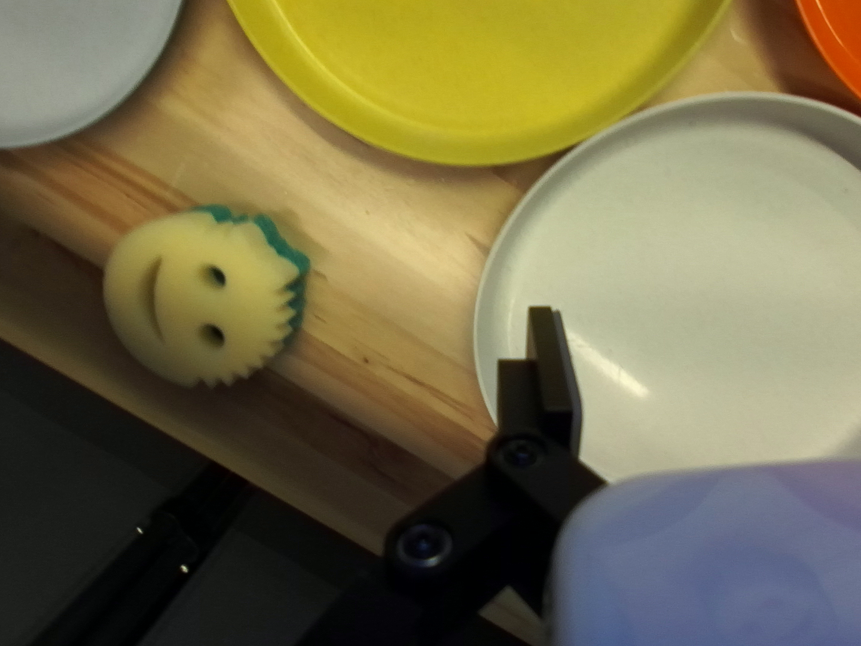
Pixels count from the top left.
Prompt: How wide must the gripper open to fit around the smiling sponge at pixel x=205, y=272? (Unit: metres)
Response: 0.11 metres

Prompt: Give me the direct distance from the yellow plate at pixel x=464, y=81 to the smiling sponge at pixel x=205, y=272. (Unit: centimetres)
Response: 17 centimetres

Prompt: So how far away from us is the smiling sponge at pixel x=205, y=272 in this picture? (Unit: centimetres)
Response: 34 centimetres

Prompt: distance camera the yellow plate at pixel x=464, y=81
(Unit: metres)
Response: 0.32 metres

